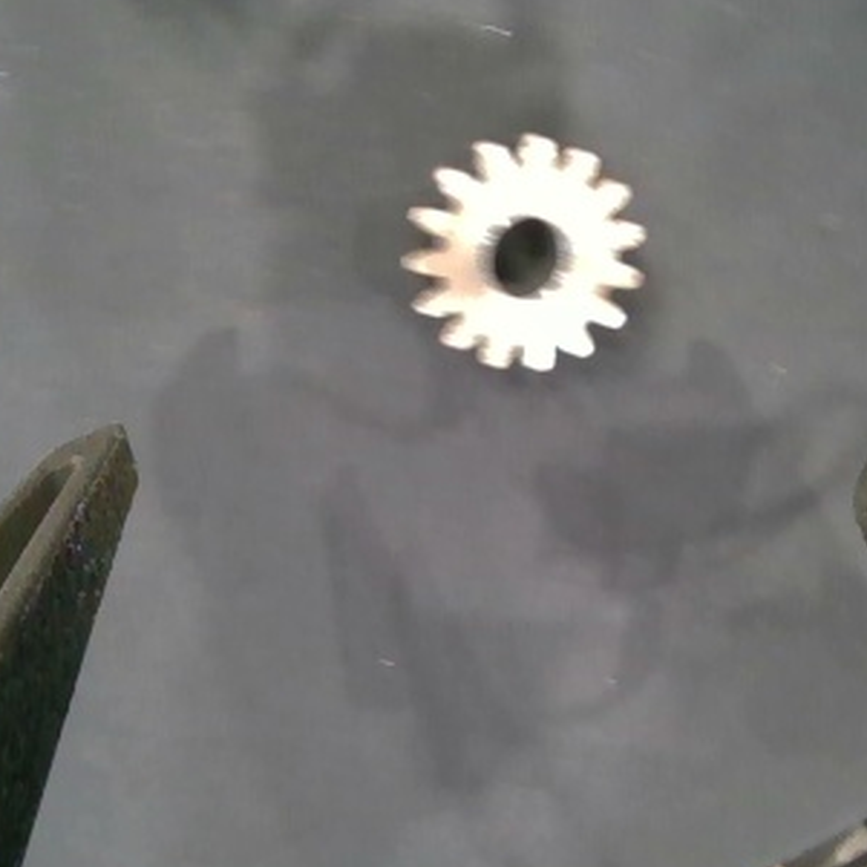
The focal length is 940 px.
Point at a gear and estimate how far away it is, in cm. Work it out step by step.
Pixel: (522, 263)
Opposite edges: (517, 354), (531, 135)
Apparent size = sqrt((531 - 517)^2 + (354 - 135)^2) = 219 px
Real size: about 3.9 cm
Distance = focal length * real size / apparent size = 940 * 3.9 / 219 = 16.7 cm
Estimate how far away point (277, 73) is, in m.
0.18
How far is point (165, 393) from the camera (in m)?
0.20
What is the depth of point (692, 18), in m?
0.18
